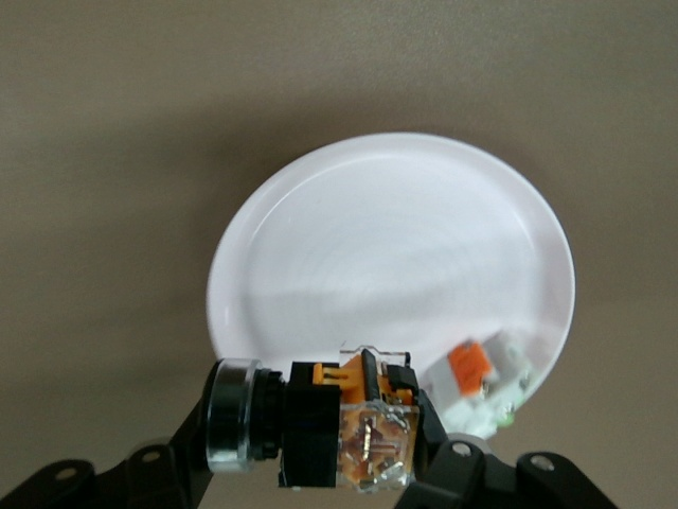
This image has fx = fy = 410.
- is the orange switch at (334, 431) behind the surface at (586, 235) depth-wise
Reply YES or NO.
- NO
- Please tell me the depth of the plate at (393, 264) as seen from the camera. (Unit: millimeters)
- Somewhere near 213mm.
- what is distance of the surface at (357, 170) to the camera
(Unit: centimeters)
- Somewhere near 19.3cm.
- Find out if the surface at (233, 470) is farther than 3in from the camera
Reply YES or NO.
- YES
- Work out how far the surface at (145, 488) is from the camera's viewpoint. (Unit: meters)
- Approximately 0.093m.
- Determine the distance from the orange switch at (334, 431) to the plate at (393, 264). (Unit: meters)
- Approximately 0.109m.
